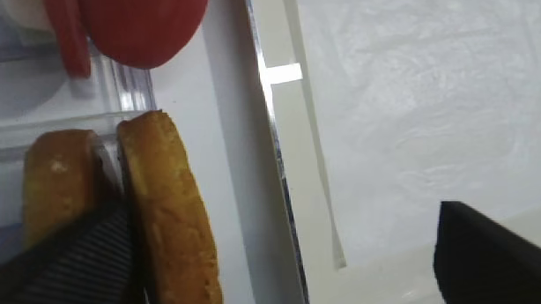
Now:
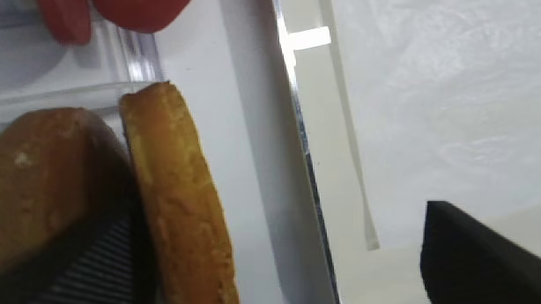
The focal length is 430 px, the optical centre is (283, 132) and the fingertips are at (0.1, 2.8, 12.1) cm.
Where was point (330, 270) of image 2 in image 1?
[303, 285]
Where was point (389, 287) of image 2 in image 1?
[356, 303]
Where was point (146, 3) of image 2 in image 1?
[148, 41]
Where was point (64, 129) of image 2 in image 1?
[84, 144]
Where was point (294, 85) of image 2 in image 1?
[272, 116]
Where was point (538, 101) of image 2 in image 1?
[480, 135]
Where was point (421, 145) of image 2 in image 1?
[382, 172]
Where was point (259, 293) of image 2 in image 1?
out of view
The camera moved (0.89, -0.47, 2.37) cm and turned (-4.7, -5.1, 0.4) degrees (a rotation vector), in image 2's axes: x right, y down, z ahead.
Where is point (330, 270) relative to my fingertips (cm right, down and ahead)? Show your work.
Match in image 1: (303, 285)
Lens distortion: small
Corrected for the turn = (303, 285) rotated by (4.7, 5.1, -0.4) degrees = (342, 247)
Parallax in y = 247 - 270 = -23 px
Pixels from centre = 247 - 132 = 115 px
Depth = (focal length * move down - pixels from centre * move ahead) / parallax = (430 * (-0.47) - 115 * 2.37) / (-23) = (-202.1 - 272.55) / (-23) = -474.65 / (-23) = 20.6 cm
Right of the camera = (x - centre x) * depth / focal length = (330 - 283) * 20.6 / 430 = 2.3 cm
Down from the camera = (y - centre y) * depth / focal length = (270 - 132) * 20.6 / 430 = 6.6 cm
From the fingertips = (right, down, depth) - fingertips = (2.3, 6.6, 20.6) - (0.1, 2.8, 12.1) = (2.2, 3.8, 8.5) cm
Would the fingertips close on that exact spot? no
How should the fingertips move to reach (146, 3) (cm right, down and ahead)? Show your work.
Match in image 1: (148, 41)
Lens distortion: small
Corrected for the turn = (148, 41) rotated by (4.7, 5.1, -0.4) degrees = (186, 7)
Parallax in x = 186 - 146 = 40 px
Pixels from centre = 186 - 283 = -97 px
Depth = (focal length * move right - pixels from centre * move ahead) / parallax = (430 * 0.89 - (-97) * 2.37) / 40 = (382.7 - (-229.89)) / 40 = 612.59 / 40 = 15.3 cm
Right of the camera = (x - centre x) * depth / focal length = (146 - 283) * 15.3 / 430 = -4.9 cm
Down from the camera = (y - centre y) * depth / focal length = (3 - 132) * 15.3 / 430 = -4.6 cm
From the fingertips = (right, down, depth) - fingertips = (-4.9, -4.6, 15.3) - (0.1, 2.8, 12.1) = (-5.0, -7.4, 3.2) cm
Would the fingertips close on that exact spot? no
